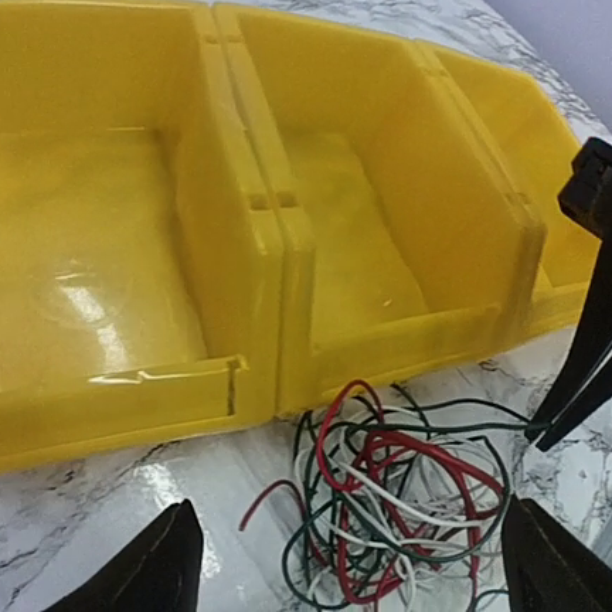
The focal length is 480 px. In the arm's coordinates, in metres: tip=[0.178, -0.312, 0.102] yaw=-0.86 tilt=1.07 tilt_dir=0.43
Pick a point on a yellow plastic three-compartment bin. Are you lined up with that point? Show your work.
Yellow plastic three-compartment bin: at (176, 216)
Spot straight below the gripper: (247, 539)
Gap right in the picture ≈ -0.049 m
Gap up in the picture ≈ 0.138 m
Picture right, in the arm's axes = (cos(yaw), sin(yaw)) = (cos(-0.86), sin(-0.86)) = (0.652, -0.758)
Picture up, in the arm's axes = (-sin(yaw), cos(yaw)) = (0.758, 0.652)
Move = gap right × picture right + gap up × picture up = -0.049 × (0.652, -0.758) + 0.138 × (0.758, 0.652) = (0.073, 0.127) m
Goal = tip + move = (0.178, -0.312) + (0.073, 0.127) = (0.251, -0.185) m
Length of the move = √(0.073² + 0.127²) = 0.146 m
Lined up (within 0.02 m)? 0.146 ≥ 0.02, so no
